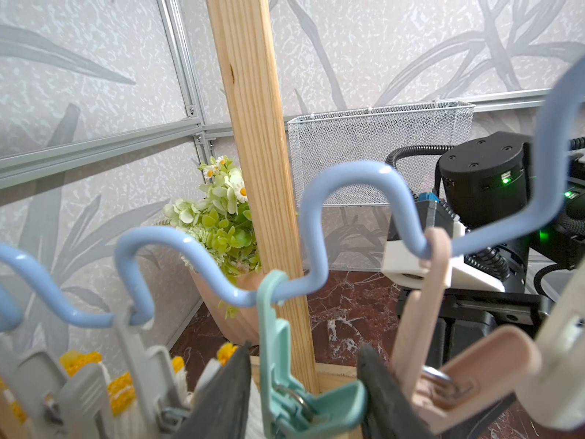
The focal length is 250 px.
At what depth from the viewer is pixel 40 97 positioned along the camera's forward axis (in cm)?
35.6

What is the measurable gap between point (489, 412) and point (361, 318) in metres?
0.376

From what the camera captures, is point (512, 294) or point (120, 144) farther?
point (120, 144)

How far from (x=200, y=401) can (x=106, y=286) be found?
0.479 m

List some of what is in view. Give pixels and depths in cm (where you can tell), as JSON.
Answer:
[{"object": "blue hanger", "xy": [332, 182]}, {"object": "teal clip", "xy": [276, 342], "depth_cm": 8.8}]

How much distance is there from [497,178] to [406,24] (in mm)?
460

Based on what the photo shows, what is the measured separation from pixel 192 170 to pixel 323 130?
0.352 m

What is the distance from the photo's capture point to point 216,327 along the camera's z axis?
55.6cm

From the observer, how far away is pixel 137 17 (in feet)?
1.637

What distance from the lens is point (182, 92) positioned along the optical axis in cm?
61.3

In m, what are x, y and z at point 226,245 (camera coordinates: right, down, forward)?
(-0.082, 0.030, 0.314)

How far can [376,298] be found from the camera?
56.6 centimetres

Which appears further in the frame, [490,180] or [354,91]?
[354,91]

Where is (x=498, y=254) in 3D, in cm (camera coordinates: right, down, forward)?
(14.4, 2.2, 16.4)

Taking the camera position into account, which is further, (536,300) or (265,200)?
(265,200)

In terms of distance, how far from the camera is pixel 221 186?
0.349 meters

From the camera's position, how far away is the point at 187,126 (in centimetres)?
59.8

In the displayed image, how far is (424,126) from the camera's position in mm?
517
